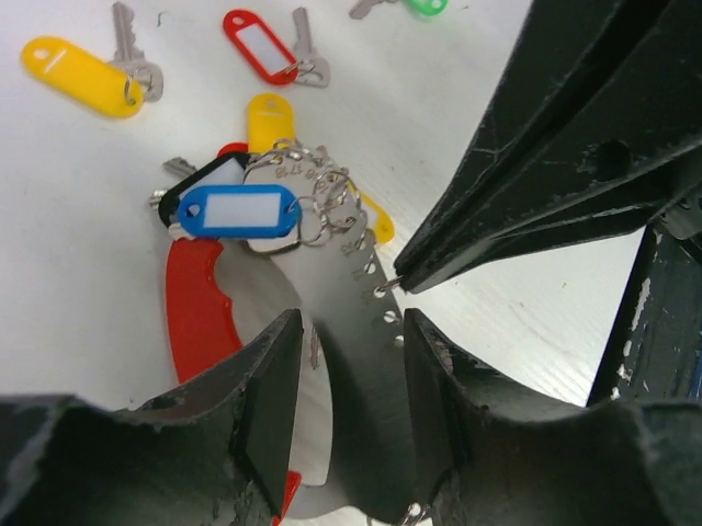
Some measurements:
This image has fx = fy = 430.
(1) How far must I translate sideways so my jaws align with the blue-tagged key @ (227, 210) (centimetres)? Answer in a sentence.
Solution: Centering the tool tip on the blue-tagged key @ (227, 210) calls for a sideways translation of 4.8 cm to the left.
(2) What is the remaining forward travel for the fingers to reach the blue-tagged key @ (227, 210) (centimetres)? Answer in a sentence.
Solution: The approach depth from the fingertips to the blue-tagged key @ (227, 210) is about 4.2 cm.
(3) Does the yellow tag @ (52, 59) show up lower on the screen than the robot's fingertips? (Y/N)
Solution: N.
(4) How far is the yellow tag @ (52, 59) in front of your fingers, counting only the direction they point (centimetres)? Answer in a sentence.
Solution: The forward offset of the yellow tag @ (52, 59) from the gripper's fingertips along the tool axis is 10.0 cm.
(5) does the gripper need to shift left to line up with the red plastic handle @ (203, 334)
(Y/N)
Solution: Y
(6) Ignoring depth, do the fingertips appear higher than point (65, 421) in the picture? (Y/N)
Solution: Y.
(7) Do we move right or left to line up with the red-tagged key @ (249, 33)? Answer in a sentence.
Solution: With the gripper as reference, the red-tagged key @ (249, 33) sits to the left.
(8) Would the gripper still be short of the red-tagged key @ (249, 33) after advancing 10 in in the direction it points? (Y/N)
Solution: N
